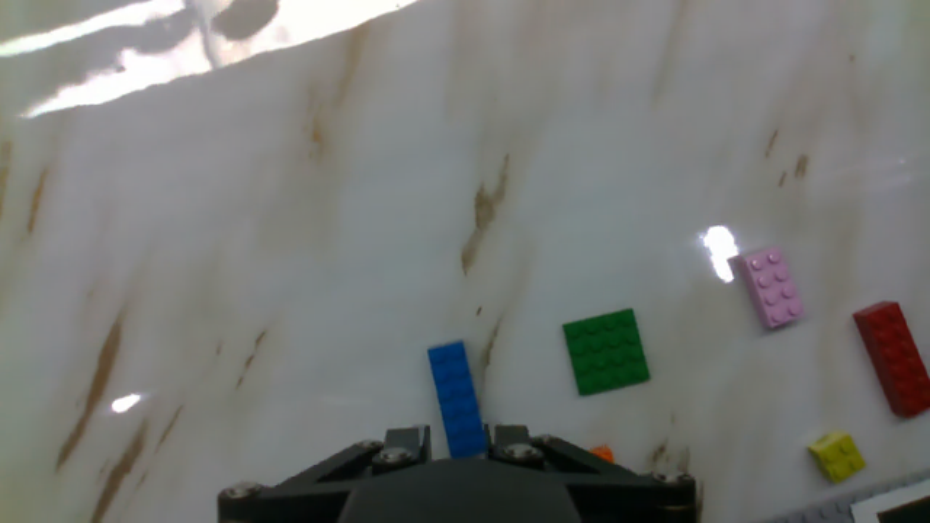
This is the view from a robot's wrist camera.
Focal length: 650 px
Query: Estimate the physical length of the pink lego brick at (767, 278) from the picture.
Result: That's around 1.3 inches.
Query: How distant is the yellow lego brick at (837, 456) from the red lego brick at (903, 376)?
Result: Looks like 1.8 inches.
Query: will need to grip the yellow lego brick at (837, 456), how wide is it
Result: Looks like 0.7 inches.
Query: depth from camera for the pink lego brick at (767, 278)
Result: 11.3 inches, roughly.
